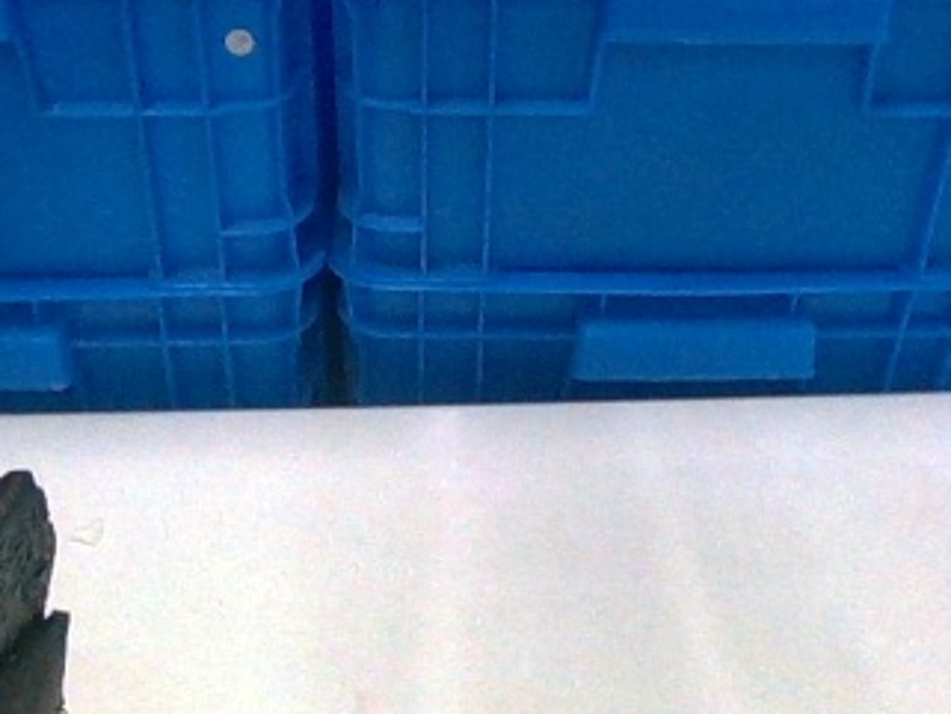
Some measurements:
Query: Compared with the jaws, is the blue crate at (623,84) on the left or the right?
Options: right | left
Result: right
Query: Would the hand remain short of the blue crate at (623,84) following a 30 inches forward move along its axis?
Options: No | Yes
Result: No
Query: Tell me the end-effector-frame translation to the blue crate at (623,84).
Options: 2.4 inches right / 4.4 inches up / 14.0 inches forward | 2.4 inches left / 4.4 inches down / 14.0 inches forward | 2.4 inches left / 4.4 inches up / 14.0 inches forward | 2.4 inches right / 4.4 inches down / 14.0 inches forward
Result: 2.4 inches right / 4.4 inches down / 14.0 inches forward
